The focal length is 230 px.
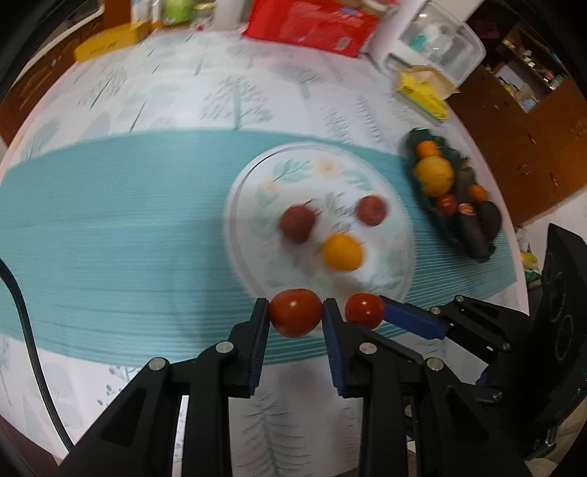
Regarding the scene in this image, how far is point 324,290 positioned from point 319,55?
0.480 meters

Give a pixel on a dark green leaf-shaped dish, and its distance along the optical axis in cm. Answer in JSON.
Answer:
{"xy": [446, 229], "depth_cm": 22.8}

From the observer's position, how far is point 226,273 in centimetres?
16.6

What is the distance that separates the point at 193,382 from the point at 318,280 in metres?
0.138

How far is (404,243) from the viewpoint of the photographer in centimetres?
23.0

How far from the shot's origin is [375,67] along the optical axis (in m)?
0.422

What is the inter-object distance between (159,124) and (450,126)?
66.0cm

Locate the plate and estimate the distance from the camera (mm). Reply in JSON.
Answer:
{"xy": [239, 220], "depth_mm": 183}

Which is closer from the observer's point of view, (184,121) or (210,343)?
(210,343)

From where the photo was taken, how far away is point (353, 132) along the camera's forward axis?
0.881 feet

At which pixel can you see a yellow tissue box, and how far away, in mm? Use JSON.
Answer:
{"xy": [422, 92], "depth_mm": 333}

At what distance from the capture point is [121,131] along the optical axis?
17.5 centimetres

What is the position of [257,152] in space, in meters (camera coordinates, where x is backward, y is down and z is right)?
(-0.211, -0.097, -0.035)

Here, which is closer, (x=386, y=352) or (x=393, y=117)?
(x=386, y=352)

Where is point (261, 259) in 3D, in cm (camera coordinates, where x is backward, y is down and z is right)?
(-17.8, 0.9, -2.5)

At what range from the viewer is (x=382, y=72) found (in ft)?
1.368

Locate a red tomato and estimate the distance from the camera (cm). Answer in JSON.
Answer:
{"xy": [295, 316], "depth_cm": 11.2}

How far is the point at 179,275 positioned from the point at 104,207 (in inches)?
4.01

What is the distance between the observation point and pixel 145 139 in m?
0.180

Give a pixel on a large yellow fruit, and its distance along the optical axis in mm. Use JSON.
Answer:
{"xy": [434, 175], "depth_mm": 233}

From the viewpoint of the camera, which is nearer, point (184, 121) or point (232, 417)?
point (232, 417)

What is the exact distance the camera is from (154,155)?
178 mm
